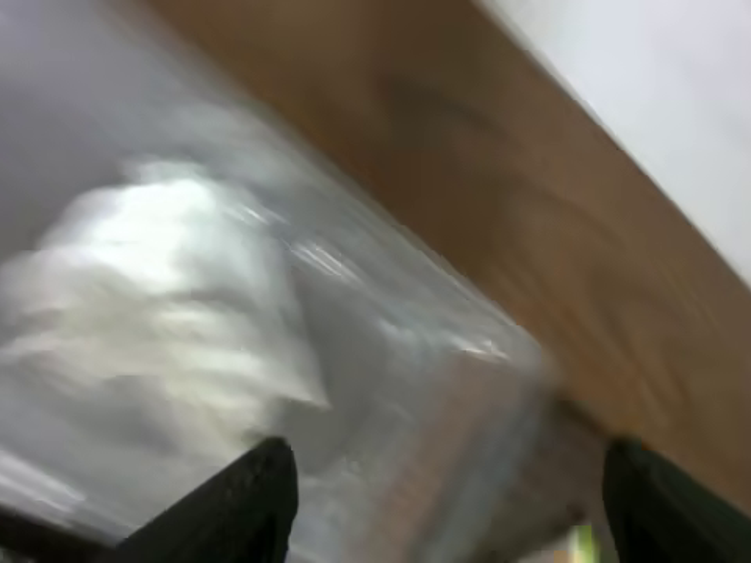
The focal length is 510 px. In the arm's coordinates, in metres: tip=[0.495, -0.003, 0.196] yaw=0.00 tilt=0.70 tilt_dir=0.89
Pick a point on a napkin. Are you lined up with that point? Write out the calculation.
Napkin: pixel (160, 319)
Going straight down, the gripper lands at: (267, 364)
Offset right in the image ≈ -0.051 m
Offset up in the image ≈ 0.024 m
Image right, in the arm's axes = (cos(yaw), sin(yaw)) = (cos(0.00), sin(0.00)) = (1.000, 0.000)
Image up, in the arm's axes = (-sin(yaw), cos(yaw)) = (0.000, 1.000)
Move = offset right * image right + offset up * image up = -0.051 * (1.000, 0.000) + 0.024 * (0.000, 1.000) = (-0.051, 0.024) m
Target = tip + move = (0.495, -0.003) + (-0.051, 0.024) = (0.444, 0.021) m
Distance to move = sqrt((-0.051)^2 + 0.024^2) = 0.056 m
Lined up (within 0.02 m)? 0.056 >= 0.02, so no
